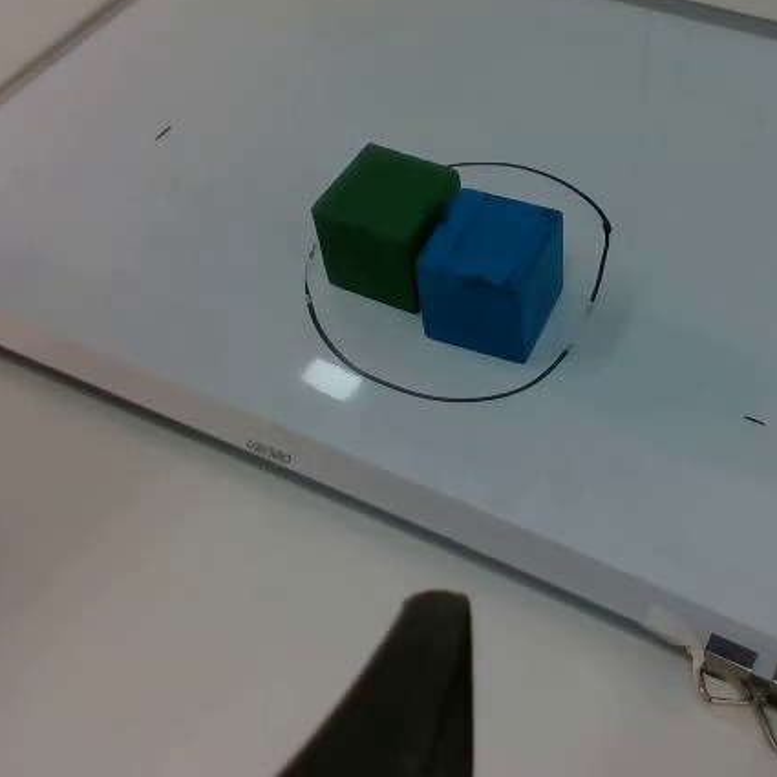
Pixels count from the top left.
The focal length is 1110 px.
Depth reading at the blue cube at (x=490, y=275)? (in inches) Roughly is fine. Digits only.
18
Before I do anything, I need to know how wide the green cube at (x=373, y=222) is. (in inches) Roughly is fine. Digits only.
2
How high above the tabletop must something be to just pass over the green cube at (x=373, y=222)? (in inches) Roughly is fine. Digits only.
2
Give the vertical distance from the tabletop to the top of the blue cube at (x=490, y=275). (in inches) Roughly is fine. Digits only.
2
